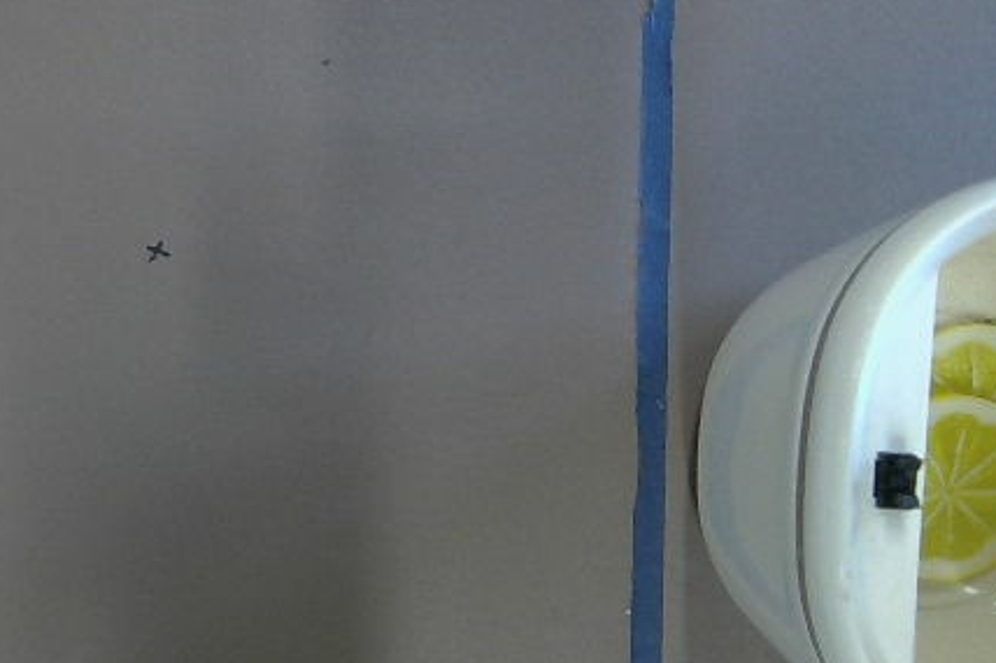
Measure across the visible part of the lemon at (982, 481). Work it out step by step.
Real span: about 5.6 cm
Endpoints: (979, 572), (985, 400)
Apparent span = sqrt((985 - 979)^2 + (572 - 400)^2) = 172 px
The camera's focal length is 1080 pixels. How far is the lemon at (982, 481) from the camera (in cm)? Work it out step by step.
Depth = focal length * real span / apparent span = 1080 * 5.6 / 172 = 35.2 cm
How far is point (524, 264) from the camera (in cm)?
36.2
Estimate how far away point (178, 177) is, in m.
0.371
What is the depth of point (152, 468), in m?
0.372
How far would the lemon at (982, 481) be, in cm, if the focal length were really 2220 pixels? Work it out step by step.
Depth = focal length * real span / apparent span = 2220 * 5.6 / 172 = 72.3 cm
